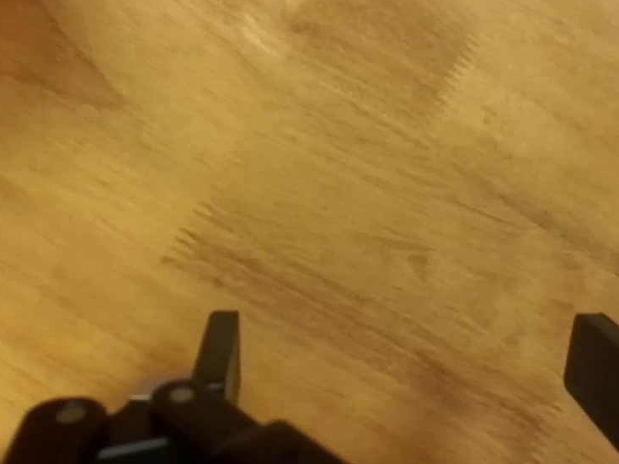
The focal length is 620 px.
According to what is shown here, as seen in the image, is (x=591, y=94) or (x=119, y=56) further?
(x=591, y=94)

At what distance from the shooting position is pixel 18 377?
0.531ft

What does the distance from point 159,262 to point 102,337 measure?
0.026 meters

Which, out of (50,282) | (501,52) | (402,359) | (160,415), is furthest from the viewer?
(501,52)

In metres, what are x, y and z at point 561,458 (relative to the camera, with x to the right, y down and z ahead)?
(0.082, 0.074, 0.201)

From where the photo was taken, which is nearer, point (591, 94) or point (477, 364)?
point (477, 364)

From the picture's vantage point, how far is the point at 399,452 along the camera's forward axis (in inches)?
7.36

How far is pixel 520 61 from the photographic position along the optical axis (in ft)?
0.738

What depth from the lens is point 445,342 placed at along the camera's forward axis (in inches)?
7.78

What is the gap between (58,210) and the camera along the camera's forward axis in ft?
0.566

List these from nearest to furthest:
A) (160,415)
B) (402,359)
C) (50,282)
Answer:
1. (160,415)
2. (50,282)
3. (402,359)

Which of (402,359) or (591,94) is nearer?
(402,359)

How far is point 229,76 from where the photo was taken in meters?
0.194

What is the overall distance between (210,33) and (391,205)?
79 millimetres

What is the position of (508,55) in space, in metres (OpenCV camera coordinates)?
(0.070, -0.062, 0.224)

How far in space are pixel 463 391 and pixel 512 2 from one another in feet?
0.455

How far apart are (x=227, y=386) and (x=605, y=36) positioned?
0.198m

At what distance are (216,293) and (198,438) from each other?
0.083 m

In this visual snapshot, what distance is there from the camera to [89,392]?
6.54 inches

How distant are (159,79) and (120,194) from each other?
0.123 ft

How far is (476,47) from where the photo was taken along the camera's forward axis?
0.221m

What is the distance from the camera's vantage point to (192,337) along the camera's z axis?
176mm

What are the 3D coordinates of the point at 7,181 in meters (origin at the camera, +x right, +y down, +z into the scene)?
(-0.084, -0.014, 0.170)
